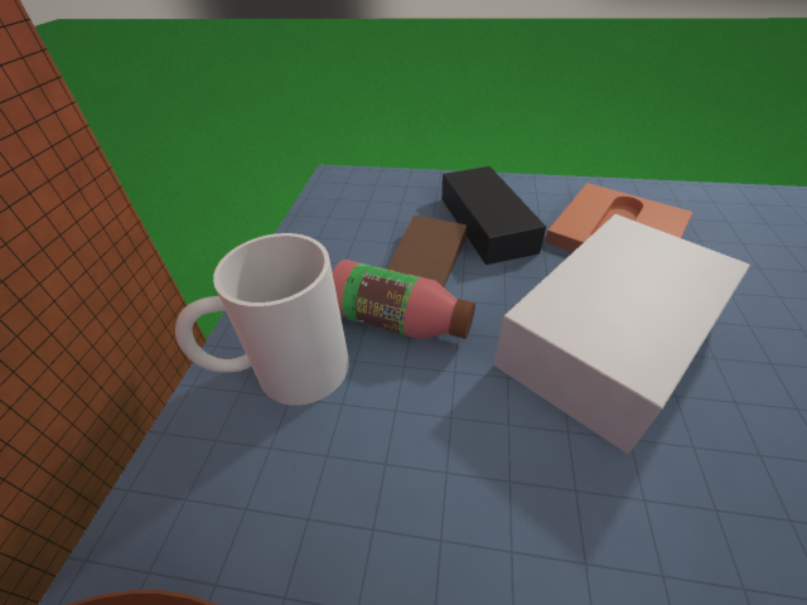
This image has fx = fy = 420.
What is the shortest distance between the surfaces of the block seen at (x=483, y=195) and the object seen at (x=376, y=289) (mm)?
81 mm

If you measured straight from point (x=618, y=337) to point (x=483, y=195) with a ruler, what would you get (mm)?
229 mm

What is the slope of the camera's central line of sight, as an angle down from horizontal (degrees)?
44 degrees

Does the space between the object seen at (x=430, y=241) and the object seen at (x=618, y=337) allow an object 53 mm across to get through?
yes

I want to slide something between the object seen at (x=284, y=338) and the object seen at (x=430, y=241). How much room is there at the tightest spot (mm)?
68 mm

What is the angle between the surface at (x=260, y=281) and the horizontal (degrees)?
90 degrees

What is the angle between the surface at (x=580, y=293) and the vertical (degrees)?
90 degrees

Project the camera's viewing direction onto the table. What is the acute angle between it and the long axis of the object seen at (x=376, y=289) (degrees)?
67 degrees

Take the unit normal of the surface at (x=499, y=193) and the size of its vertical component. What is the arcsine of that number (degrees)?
90 degrees

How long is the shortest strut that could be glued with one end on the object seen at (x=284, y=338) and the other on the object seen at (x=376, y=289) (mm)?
10 mm

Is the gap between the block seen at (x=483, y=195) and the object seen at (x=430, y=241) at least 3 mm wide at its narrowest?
yes

